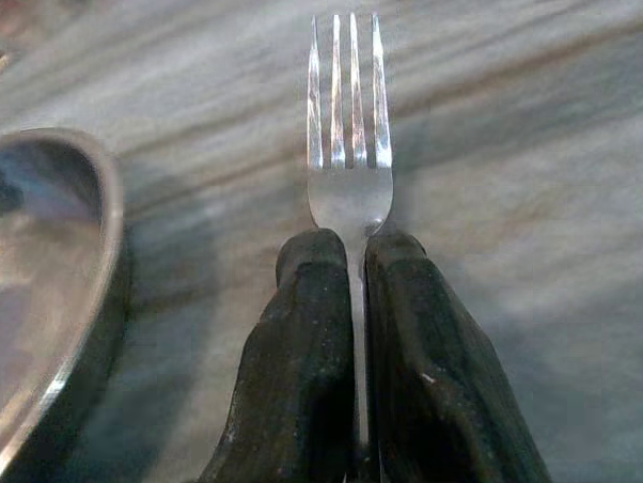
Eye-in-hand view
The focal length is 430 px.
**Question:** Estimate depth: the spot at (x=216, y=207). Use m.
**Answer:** 0.137

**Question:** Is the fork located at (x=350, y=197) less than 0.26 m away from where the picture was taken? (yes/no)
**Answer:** Yes.

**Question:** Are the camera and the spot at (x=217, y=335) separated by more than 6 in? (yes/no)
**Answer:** No.

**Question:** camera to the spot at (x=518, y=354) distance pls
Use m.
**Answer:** 0.085

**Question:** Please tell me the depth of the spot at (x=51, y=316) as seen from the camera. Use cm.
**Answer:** 13.2

